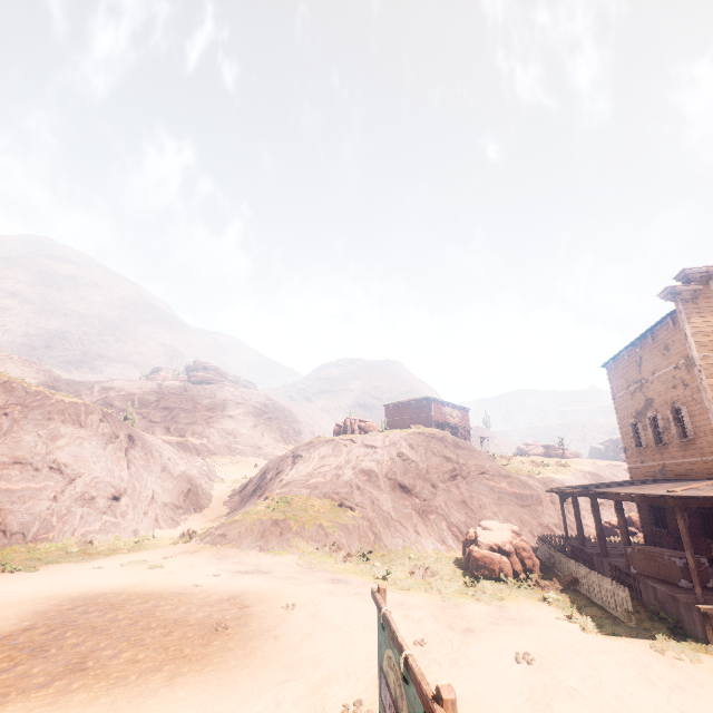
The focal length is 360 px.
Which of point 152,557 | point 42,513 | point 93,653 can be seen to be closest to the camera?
point 93,653

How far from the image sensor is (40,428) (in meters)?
24.7

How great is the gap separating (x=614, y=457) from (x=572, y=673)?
242 ft

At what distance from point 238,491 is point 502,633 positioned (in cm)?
2980

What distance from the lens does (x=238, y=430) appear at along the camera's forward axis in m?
57.8

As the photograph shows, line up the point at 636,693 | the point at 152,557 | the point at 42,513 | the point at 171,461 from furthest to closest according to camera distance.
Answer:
the point at 171,461, the point at 42,513, the point at 152,557, the point at 636,693

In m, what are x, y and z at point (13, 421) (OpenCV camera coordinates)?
(-23.42, 4.46, 24.38)

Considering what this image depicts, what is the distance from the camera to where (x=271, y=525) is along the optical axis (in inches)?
803

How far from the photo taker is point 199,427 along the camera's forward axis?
56.0 m

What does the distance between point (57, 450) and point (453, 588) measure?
2625cm

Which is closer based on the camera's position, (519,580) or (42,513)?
(519,580)

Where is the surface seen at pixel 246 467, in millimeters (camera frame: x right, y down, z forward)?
(-14342, 14488, 46594)

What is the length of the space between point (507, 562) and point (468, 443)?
1533cm

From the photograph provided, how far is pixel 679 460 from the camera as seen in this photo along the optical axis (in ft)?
52.5

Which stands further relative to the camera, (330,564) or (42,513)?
(42,513)

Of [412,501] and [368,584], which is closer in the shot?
[368,584]

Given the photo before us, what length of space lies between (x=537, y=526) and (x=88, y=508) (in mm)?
29763

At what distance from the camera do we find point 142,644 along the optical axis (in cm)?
887

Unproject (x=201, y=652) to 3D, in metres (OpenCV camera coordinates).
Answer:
(-3.71, 7.07, 8.52)

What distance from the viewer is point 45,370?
61.7m

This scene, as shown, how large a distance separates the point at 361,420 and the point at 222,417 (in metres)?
32.3

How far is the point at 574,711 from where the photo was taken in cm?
650

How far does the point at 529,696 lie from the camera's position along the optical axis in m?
6.93
